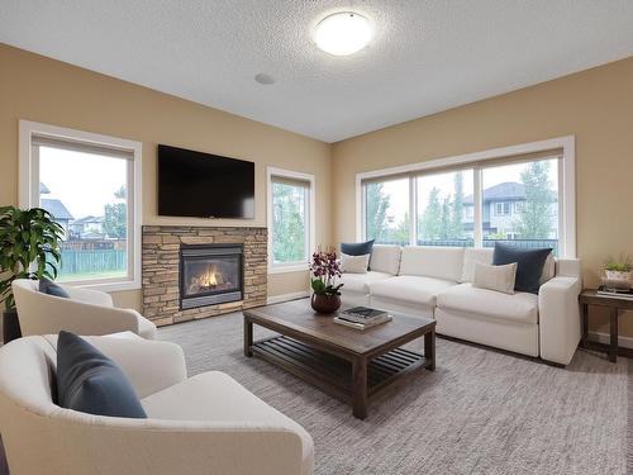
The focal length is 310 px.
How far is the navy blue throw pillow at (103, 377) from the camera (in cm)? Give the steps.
Edge pixels: (56, 399), (140, 399)
Real size ≈ 20.8 cm
Apparent size = 140 − 56 = 84 px
Distance from the camera = focal length × real size / apparent size = 310 × 20.8 / 84 = 76.8 cm
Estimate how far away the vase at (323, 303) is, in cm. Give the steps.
Edge pixels: (310, 303), (341, 303)
Real size ≈ 25.4 cm
Apparent size = 341 − 310 = 31 px
Distance from the camera = focal length × real size / apparent size = 310 × 25.4 / 31 = 254.0 cm
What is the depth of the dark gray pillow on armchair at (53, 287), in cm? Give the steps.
Edge pixels: (38, 285), (69, 295)
Real size ≈ 20.8 cm
Apparent size = √((69 − 38)² + (295 − 285)²) = 33 px
Distance from the camera = focal length × real size / apparent size = 310 × 20.8 / 33 = 195.4 cm
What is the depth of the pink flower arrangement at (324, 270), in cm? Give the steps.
Edge pixels: (326, 251), (326, 294)
Real size ≈ 35.9 cm
Apparent size = 294 − 251 = 43 px
Distance from the camera = focal length × real size / apparent size = 310 × 35.9 / 43 = 258.8 cm
